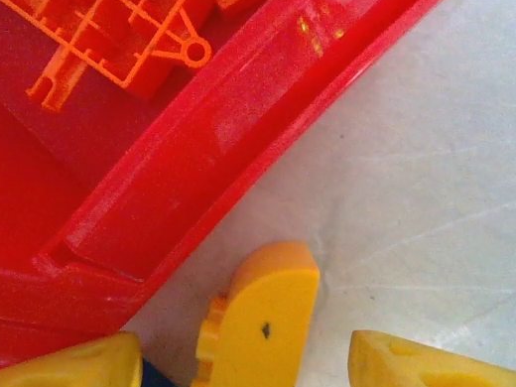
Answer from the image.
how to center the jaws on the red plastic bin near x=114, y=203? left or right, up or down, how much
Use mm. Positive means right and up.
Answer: (-21, 45)
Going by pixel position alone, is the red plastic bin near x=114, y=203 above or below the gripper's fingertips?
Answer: above
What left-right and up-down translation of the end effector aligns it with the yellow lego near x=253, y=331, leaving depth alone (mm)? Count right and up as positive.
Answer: (2, 10)
